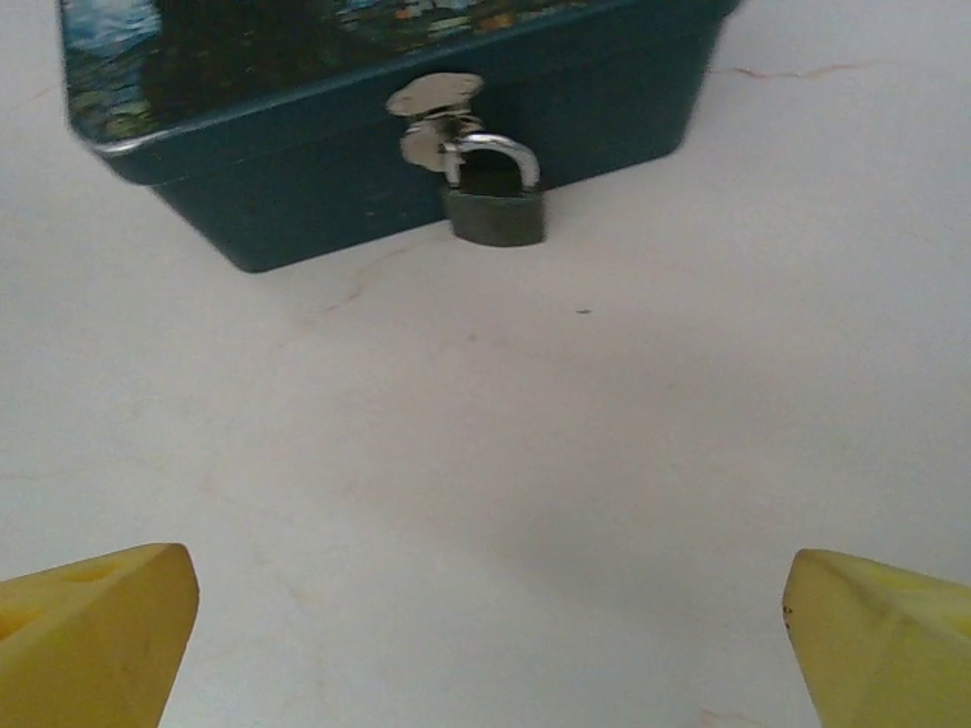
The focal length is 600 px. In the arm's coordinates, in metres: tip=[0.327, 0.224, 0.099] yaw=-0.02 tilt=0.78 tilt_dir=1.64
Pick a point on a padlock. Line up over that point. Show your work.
Padlock: pixel (495, 210)
Where the gripper would land: (513, 565)
Gap right in the image ~ -0.003 m
Gap up in the image ~ 0.104 m
Image right, in the arm's axes = (cos(yaw), sin(yaw)) = (cos(-0.02), sin(-0.02)) = (1.000, -0.020)
Image up, in the arm's axes = (-sin(yaw), cos(yaw)) = (0.020, 1.000)
Move = gap right * image right + gap up * image up = -0.003 * (1.000, -0.020) + 0.104 * (0.020, 1.000) = (-0.001, 0.104) m
New position = tip + move = (0.327, 0.224) + (-0.001, 0.104) = (0.326, 0.328) m
Distance to move = sqrt((-0.001)**2 + 0.104**2) = 0.104 m
Lined up before moving (within 0.02 m)? 0.104 >= 0.02, so no
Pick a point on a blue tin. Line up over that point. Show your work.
Blue tin: pixel (304, 197)
Where the gripper would land: (513, 565)
Gap right in the image ~ -0.059 m
Gap up in the image ~ 0.103 m
Image right, in the arm's axes = (cos(yaw), sin(yaw)) = (cos(-0.02), sin(-0.02)) = (1.000, -0.020)
Image up, in the arm's axes = (-sin(yaw), cos(yaw)) = (0.020, 1.000)
Move = gap right * image right + gap up * image up = -0.059 * (1.000, -0.020) + 0.103 * (0.020, 1.000) = (-0.057, 0.104) m
New position = tip + move = (0.327, 0.224) + (-0.057, 0.104) = (0.270, 0.328) m
Distance to move = sqrt((-0.057)**2 + 0.104**2) = 0.119 m
Lined up before moving (within 0.02 m)? 0.119 >= 0.02, so no
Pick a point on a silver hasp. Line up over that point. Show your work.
Silver hasp: pixel (433, 106)
Where the gripper would land: (513, 565)
Gap right in the image ~ -0.016 m
Gap up in the image ~ 0.111 m
Image right, in the arm's axes = (cos(yaw), sin(yaw)) = (cos(-0.02), sin(-0.02)) = (1.000, -0.020)
Image up, in the arm's axes = (-sin(yaw), cos(yaw)) = (0.020, 1.000)
Move = gap right * image right + gap up * image up = -0.016 * (1.000, -0.020) + 0.111 * (0.020, 1.000) = (-0.014, 0.111) m
New position = tip + move = (0.327, 0.224) + (-0.014, 0.111) = (0.313, 0.335) m
Distance to move = sqrt((-0.014)**2 + 0.111**2) = 0.112 m
Lined up before moving (within 0.02 m)? 0.112 >= 0.02, so no
